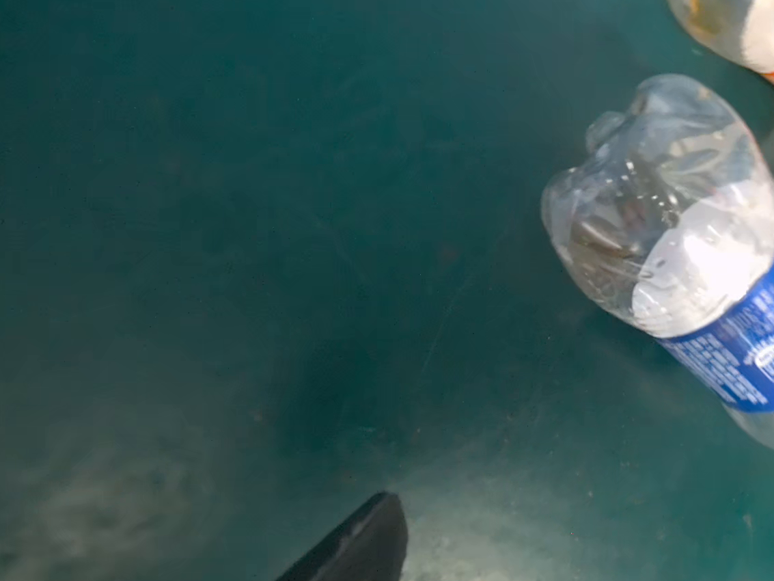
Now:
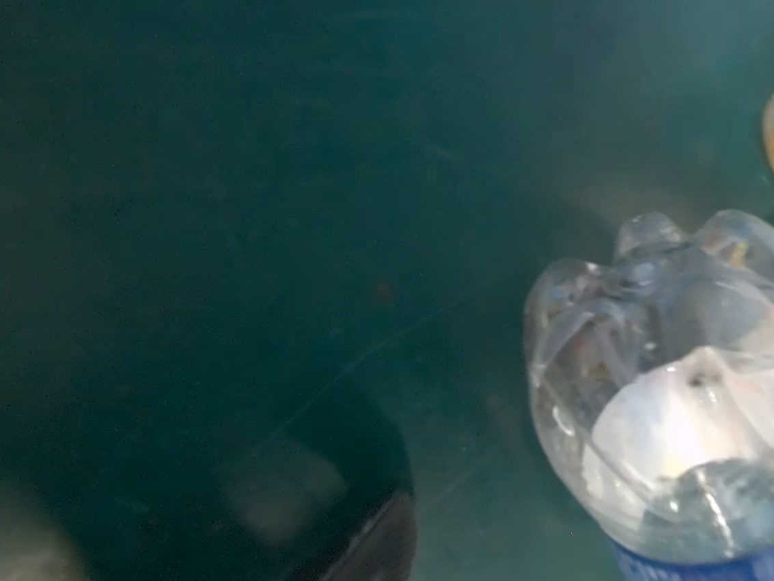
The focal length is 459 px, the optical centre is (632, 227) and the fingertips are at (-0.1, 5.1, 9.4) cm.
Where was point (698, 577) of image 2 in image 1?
[723, 328]
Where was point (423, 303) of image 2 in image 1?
[478, 250]
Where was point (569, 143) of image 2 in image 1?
[527, 96]
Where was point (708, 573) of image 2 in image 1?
[727, 322]
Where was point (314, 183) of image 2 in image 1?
[375, 200]
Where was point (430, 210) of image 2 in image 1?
[454, 185]
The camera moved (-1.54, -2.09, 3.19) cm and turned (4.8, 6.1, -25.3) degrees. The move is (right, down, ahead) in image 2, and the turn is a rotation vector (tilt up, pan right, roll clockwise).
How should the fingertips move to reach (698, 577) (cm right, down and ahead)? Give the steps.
In image 1: (723, 328)
Lens distortion: small, but non-square pixels can throw off triangulation
Depth by eye ≈ 7.9 cm
Right of the camera ≈ 1.1 cm
Down from the camera ≈ 5.6 cm
From the fingertips = (right, down, depth) - fingertips = (1.1, 5.6, 7.9) - (-0.1, 5.1, 9.4) = (1.2, 0.5, -1.5) cm
If I closed now, would that point be between the fingertips? yes
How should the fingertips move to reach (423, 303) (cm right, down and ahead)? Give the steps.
In image 1: (478, 250)
Lens distortion: small
With the camera's turn undone = (478, 250) rotated by (-4.8, -6.1, 25.3) degrees = (419, 207)
Disparity in y = 207 - 303 = -96 px
Pixels from centre = 207 - 227 = -20 px
Depth = (focal length * move down - pixels from centre * move ahead) / disparity = (459 * (-2.09) - (-20) * 3.19) / (-96) = (-959.31 - (-63.8)) / (-96) = -895.51 / (-96) = 9.3 cm
Right of the camera = (x - centre x) * depth / focal length = (423 - 632) * 9.3 / 459 = -4.2 cm
Down from the camera = (y - centre y) * depth / focal length = (303 - 227) * 9.3 / 459 = 1.5 cm
From the fingertips = (right, down, depth) - fingertips = (-4.2, 1.5, 9.3) - (-0.1, 5.1, 9.4) = (-4.1, -3.6, -0.1) cm
If I closed now, would that point be between the fingertips? no
